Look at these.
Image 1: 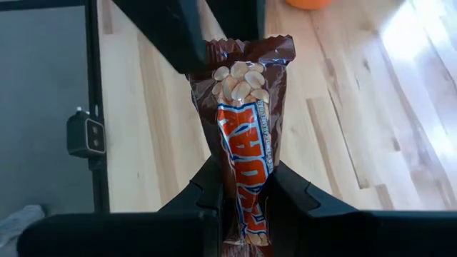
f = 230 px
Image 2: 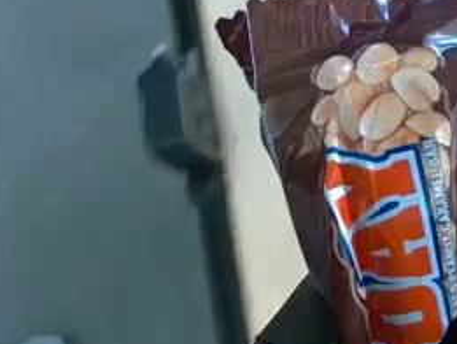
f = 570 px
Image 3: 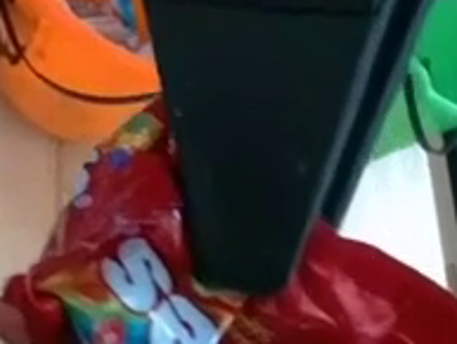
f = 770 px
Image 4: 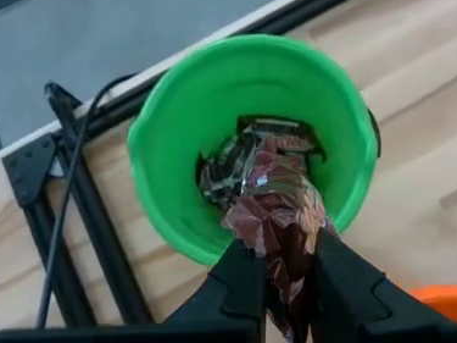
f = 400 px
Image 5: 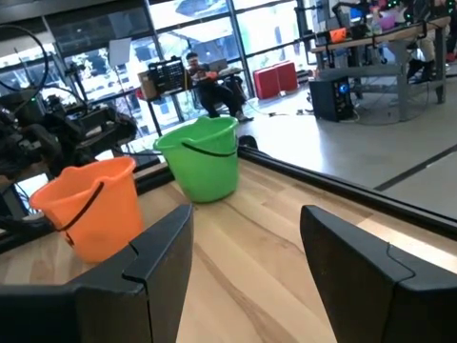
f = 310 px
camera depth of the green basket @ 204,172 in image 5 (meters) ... 0.55
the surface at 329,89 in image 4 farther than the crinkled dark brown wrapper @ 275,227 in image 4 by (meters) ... 0.19
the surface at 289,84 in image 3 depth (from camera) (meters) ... 0.09
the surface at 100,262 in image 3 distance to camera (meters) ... 0.10
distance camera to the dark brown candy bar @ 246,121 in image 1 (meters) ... 0.07
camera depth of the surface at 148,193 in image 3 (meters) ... 0.10
